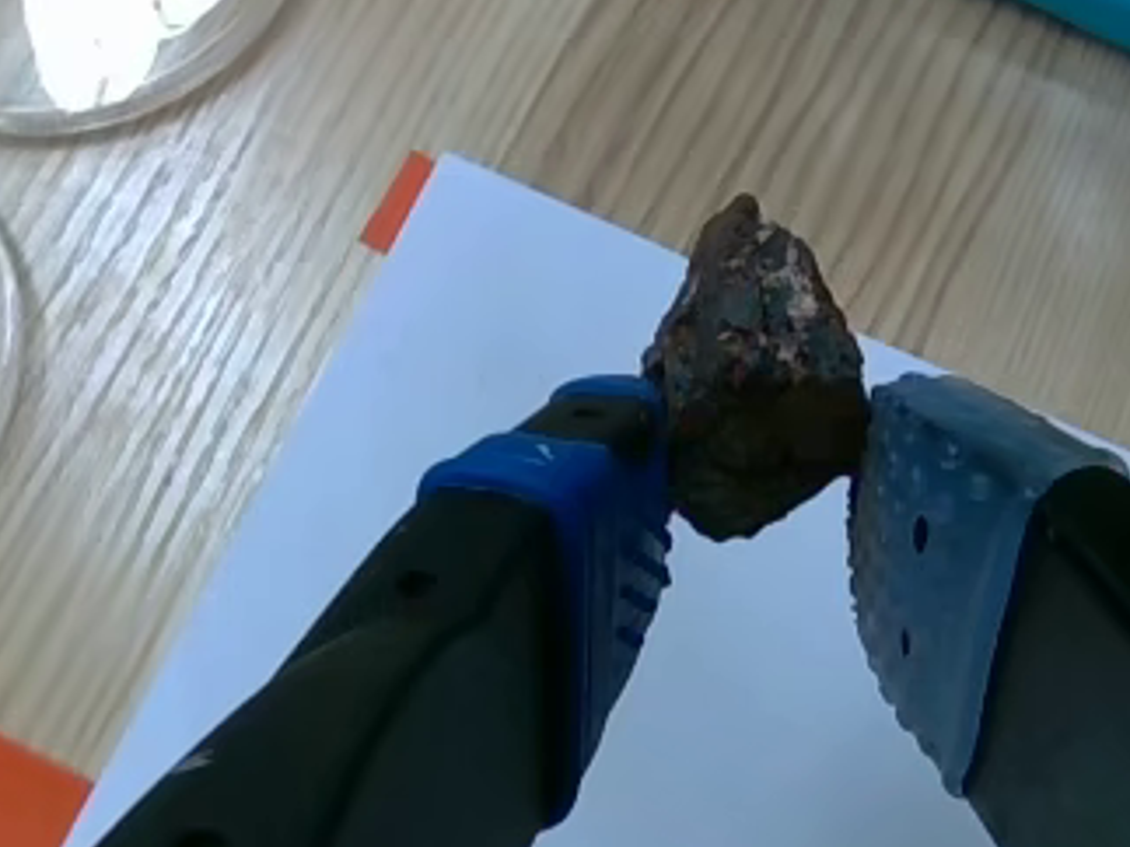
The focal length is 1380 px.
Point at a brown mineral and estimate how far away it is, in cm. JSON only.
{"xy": [753, 358], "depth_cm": 14.3}
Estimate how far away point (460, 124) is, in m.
0.238
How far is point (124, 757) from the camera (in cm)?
20.7
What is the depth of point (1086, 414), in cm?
22.8
